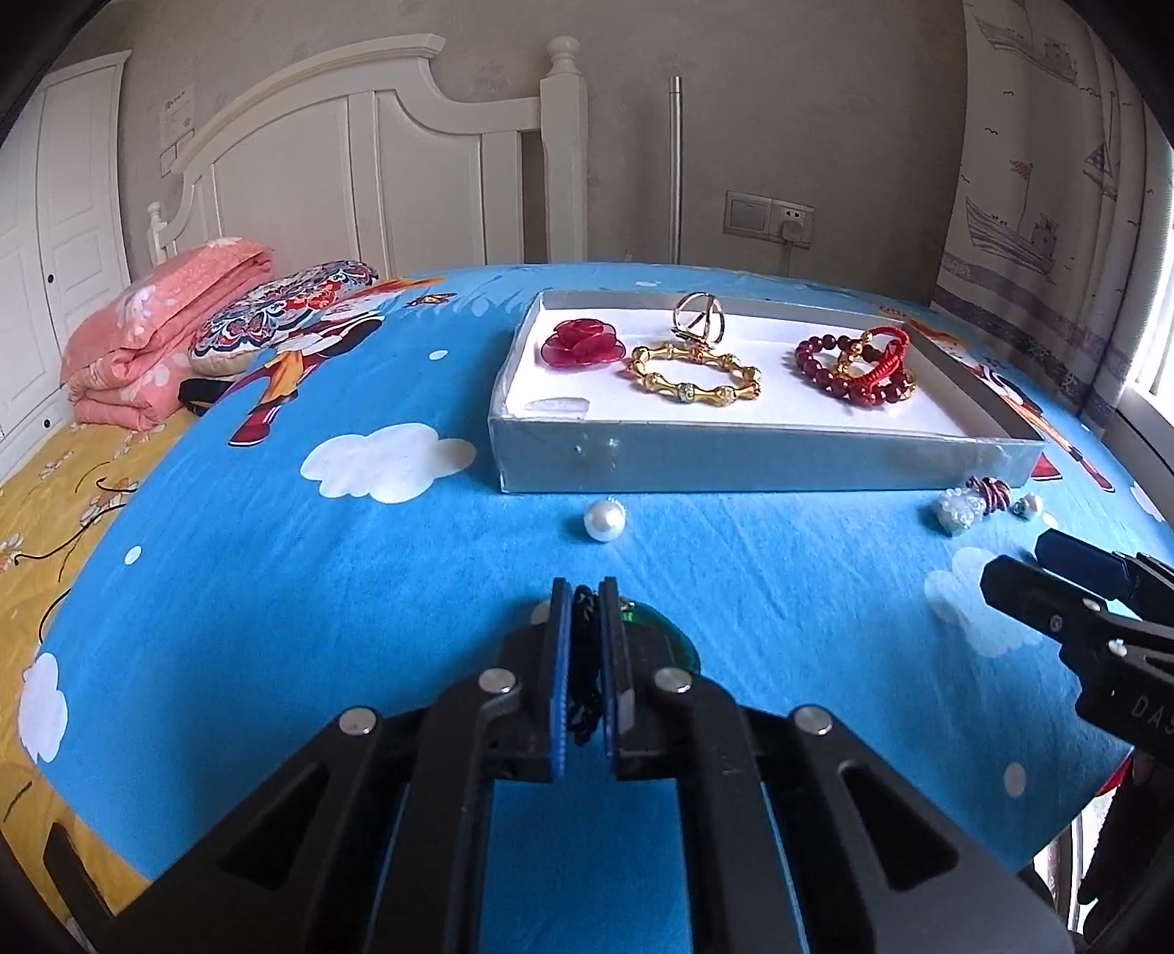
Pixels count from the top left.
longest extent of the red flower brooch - 0.042m
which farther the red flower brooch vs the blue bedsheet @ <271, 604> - The red flower brooch
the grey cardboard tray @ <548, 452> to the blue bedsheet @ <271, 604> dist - 0.115m
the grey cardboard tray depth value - 0.158m
